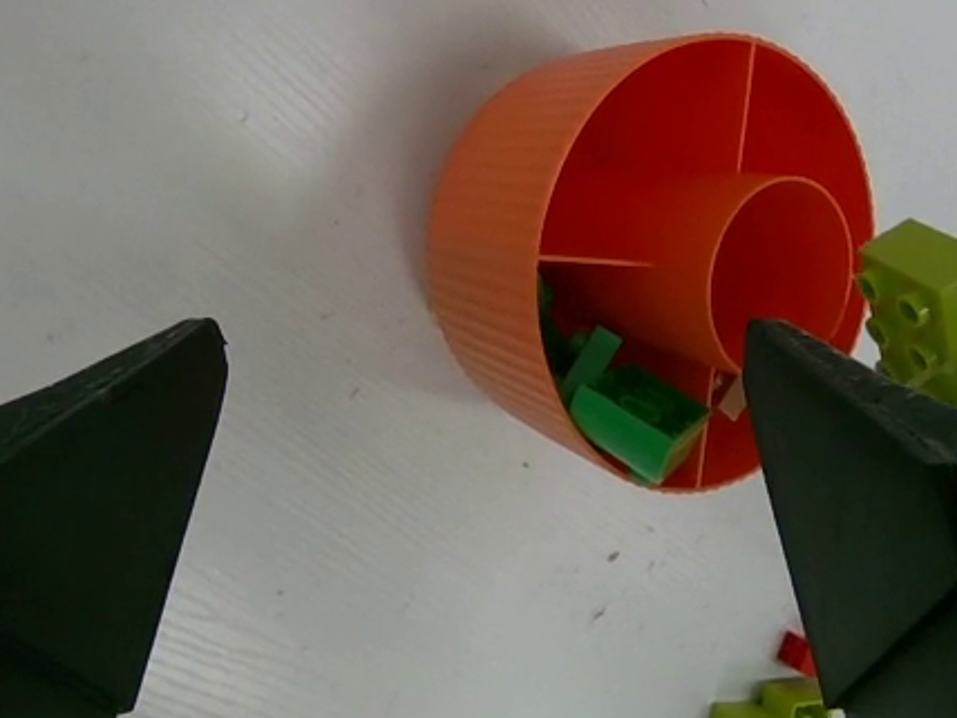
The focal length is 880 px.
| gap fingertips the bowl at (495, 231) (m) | 0.117 |
